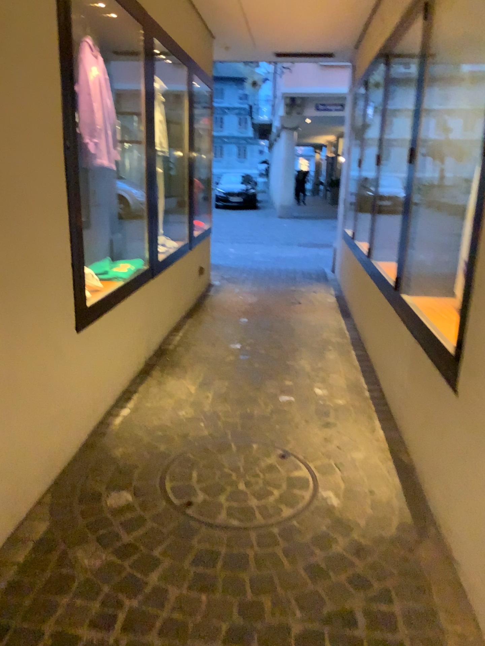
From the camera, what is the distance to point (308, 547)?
1836 millimetres

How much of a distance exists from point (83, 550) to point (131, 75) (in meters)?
2.73

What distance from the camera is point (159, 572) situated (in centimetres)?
170

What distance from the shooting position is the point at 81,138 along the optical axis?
9.72 ft

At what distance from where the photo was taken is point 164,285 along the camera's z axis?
3986 millimetres

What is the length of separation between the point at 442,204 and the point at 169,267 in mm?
2090

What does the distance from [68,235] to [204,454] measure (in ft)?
3.73

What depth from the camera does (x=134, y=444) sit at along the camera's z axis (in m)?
2.51

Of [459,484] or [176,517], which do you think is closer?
[459,484]

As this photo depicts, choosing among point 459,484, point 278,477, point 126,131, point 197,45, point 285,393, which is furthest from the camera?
point 197,45

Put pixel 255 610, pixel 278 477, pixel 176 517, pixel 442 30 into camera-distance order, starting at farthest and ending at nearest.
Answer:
pixel 442 30
pixel 278 477
pixel 176 517
pixel 255 610

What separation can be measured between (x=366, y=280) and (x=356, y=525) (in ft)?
6.01

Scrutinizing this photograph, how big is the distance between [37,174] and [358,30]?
3.87 m

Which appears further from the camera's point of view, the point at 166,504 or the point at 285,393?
the point at 285,393

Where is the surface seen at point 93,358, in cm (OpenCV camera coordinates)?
(-73, 21, 264)

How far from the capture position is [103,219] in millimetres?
3439

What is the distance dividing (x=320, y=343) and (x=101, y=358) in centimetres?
179

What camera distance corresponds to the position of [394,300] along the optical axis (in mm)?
2557

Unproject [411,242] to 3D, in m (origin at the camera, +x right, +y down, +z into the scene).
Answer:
(0.92, -0.40, 2.88)

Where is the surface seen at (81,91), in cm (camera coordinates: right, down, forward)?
(-87, -123, 291)

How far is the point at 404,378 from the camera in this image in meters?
2.45

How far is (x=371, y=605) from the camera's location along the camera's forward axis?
159 centimetres

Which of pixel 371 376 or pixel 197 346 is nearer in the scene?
pixel 371 376
